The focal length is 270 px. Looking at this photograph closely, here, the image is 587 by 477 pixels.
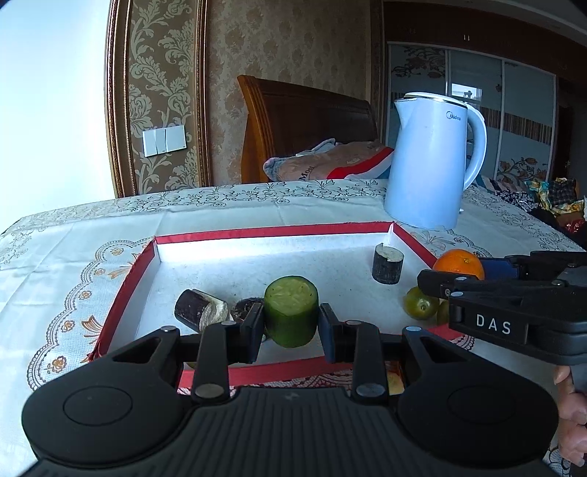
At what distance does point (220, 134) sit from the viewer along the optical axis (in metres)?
1.118

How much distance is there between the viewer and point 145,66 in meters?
0.673

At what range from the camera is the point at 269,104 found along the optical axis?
3.887 feet

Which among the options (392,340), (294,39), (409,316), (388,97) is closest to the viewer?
(392,340)

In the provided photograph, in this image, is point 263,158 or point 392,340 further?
point 263,158

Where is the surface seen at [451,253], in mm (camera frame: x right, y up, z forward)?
(119, -7, 178)

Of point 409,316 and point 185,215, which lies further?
point 185,215

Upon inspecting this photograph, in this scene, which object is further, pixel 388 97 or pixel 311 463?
pixel 388 97

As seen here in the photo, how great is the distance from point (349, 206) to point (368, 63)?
2589 millimetres

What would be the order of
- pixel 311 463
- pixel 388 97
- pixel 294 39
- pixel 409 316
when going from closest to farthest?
pixel 311 463
pixel 409 316
pixel 294 39
pixel 388 97

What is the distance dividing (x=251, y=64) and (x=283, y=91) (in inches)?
9.24

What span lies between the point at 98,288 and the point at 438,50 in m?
4.022

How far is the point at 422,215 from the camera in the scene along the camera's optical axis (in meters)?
0.434

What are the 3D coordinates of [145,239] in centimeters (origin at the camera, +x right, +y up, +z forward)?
(-22.0, 0.7, 37.9)

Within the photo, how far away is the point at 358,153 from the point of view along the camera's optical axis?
154.6 centimetres

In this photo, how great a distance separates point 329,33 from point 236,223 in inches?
77.48

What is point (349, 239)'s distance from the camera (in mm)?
353

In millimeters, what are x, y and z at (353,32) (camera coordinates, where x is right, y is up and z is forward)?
(565, 1912, 1896)

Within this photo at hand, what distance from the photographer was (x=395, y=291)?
0.908ft

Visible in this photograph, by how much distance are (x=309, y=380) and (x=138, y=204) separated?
20.04 inches

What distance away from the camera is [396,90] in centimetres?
309.7

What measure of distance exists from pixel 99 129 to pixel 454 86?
3733 mm

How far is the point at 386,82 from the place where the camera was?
118.39 inches
